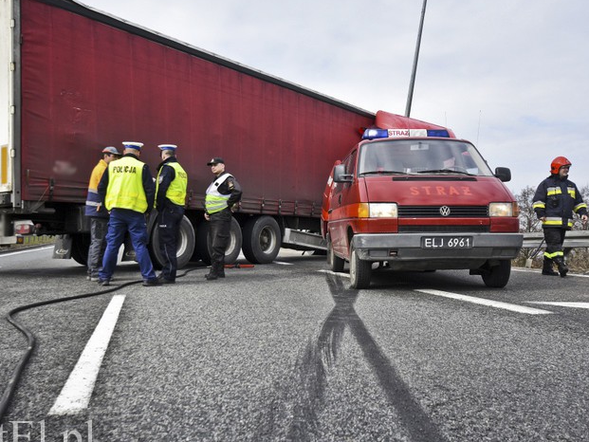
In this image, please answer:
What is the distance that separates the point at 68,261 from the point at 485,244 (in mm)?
9599

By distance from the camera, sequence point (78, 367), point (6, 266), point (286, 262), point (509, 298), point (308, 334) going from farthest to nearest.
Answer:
point (286, 262) > point (6, 266) > point (509, 298) > point (308, 334) > point (78, 367)

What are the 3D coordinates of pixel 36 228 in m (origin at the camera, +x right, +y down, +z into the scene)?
(-3.86, 0.11, 7.62)

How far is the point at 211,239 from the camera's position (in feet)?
30.4

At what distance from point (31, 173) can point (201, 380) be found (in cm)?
538

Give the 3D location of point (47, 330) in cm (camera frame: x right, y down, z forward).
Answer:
(-170, 75, 350)

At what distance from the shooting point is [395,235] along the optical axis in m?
5.40

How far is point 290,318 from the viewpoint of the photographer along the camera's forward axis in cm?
399

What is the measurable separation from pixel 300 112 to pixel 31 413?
376 inches

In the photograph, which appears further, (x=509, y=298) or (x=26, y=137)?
(x=26, y=137)

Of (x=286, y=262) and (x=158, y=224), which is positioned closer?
(x=158, y=224)

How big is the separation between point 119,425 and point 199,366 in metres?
0.77

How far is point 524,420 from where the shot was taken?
1923mm

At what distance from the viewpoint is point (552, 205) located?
26.4 feet

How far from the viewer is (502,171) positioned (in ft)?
20.4

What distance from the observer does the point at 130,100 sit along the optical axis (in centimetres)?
784

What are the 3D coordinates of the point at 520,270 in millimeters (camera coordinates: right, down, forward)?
(4037, 892, 9205)

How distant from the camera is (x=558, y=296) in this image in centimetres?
521

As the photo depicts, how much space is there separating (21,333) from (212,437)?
2232 millimetres

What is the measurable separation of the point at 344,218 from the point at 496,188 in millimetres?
1803

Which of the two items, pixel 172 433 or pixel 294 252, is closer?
pixel 172 433

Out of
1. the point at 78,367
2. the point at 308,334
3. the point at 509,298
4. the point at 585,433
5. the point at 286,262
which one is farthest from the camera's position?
the point at 286,262

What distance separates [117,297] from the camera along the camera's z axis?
205 inches
